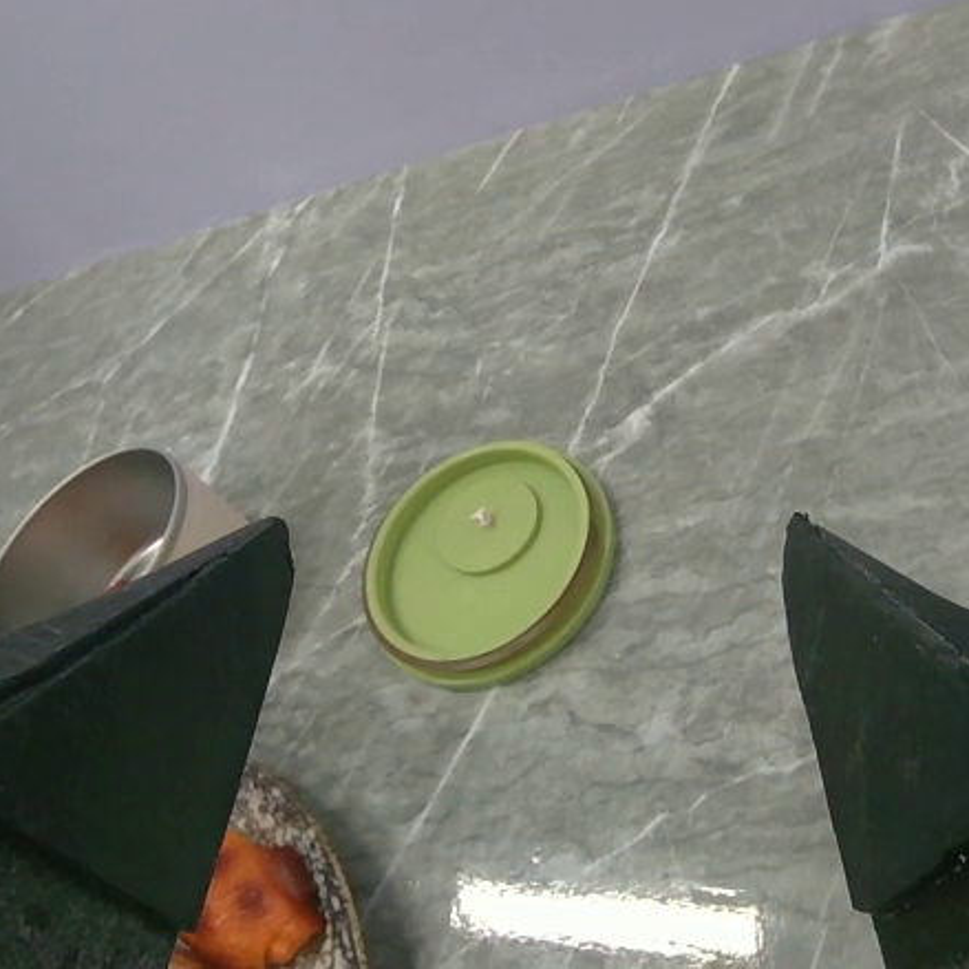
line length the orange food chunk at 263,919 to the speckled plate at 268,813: 43 millimetres
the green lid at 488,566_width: 109 millimetres
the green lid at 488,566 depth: 358 millimetres
